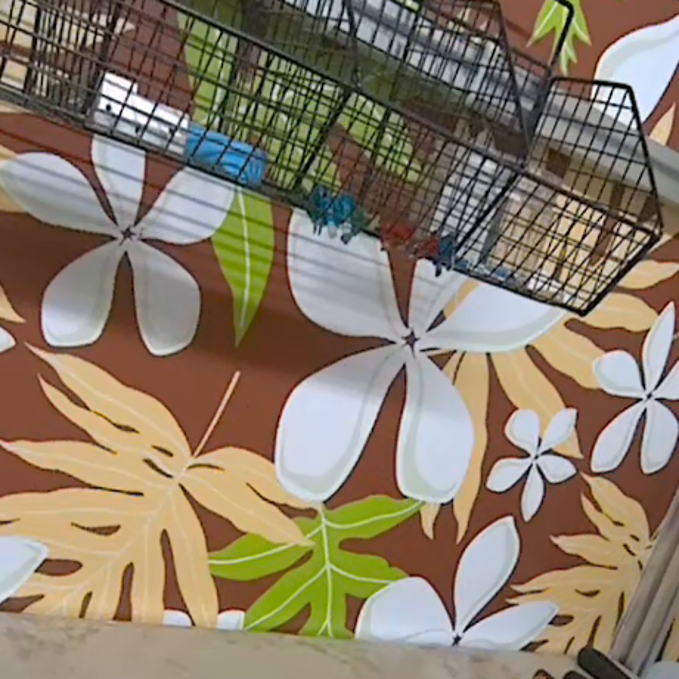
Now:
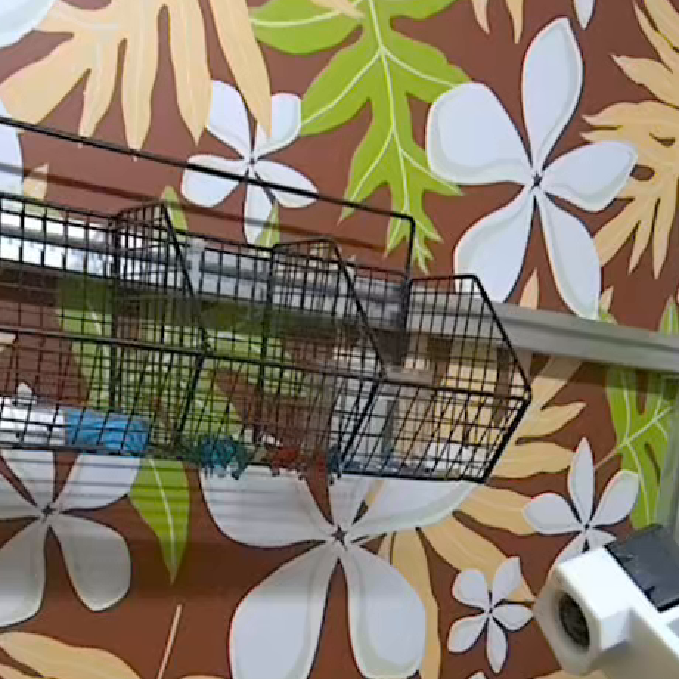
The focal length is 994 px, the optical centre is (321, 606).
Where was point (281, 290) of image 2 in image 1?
[419, 49]
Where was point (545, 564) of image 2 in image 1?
[601, 423]
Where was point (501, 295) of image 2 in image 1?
[639, 118]
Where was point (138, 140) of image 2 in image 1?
out of view
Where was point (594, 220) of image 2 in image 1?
out of view
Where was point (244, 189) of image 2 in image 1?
out of view
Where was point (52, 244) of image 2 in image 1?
out of view
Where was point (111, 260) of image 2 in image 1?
out of view
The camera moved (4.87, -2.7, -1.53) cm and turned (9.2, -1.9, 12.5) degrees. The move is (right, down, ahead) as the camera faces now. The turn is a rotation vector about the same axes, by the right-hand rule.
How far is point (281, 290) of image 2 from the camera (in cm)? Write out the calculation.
In image 1: (419, 49)
Lens distortion: small, but non-square pixels can throw off triangulation
Depth by eye: about 67.7 cm
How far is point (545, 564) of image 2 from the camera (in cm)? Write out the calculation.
In image 1: (601, 423)
Lens distortion: small, but non-square pixels can throw off triangulation
Depth by eye: about 90.8 cm
